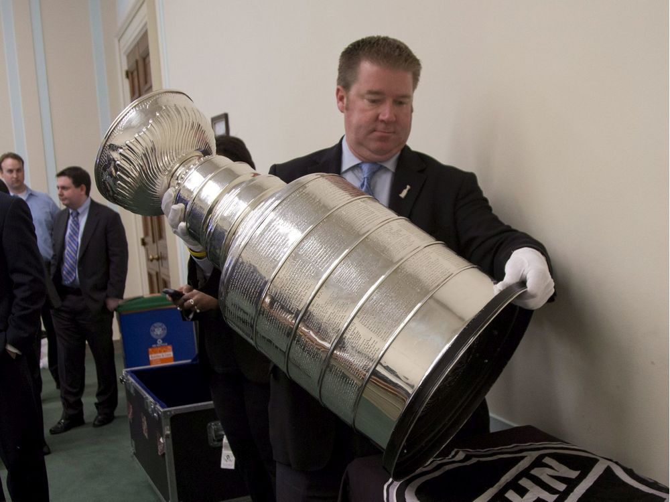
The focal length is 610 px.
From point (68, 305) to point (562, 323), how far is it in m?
2.74

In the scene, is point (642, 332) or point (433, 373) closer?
point (433, 373)

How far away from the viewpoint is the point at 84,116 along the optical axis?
5141mm

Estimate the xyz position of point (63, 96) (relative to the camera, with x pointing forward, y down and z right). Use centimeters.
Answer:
(504, -129, -225)

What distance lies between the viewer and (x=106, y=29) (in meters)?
5.06

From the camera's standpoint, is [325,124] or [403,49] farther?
[325,124]

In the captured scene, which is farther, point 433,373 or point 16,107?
point 16,107

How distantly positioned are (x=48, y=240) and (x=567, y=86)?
3.31m

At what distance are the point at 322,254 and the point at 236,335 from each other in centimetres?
88

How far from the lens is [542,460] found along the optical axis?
89 cm

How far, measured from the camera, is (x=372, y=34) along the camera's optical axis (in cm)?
164

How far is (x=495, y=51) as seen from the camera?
123 cm

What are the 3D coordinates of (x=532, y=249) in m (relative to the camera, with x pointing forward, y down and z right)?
(0.97, 0.00, 0.31)

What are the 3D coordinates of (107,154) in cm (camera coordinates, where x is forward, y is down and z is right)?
(110, -17, -41)

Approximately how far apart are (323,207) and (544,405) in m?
0.70

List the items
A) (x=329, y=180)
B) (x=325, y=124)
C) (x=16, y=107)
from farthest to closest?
(x=16, y=107) → (x=325, y=124) → (x=329, y=180)

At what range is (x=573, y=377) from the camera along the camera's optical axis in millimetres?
1128

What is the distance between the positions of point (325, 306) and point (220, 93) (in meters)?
2.45

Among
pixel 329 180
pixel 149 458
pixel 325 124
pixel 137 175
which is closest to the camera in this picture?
pixel 329 180

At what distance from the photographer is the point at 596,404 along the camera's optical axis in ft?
3.55

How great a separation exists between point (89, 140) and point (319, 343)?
501cm

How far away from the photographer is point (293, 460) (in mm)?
1051

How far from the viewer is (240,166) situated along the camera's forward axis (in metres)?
1.00
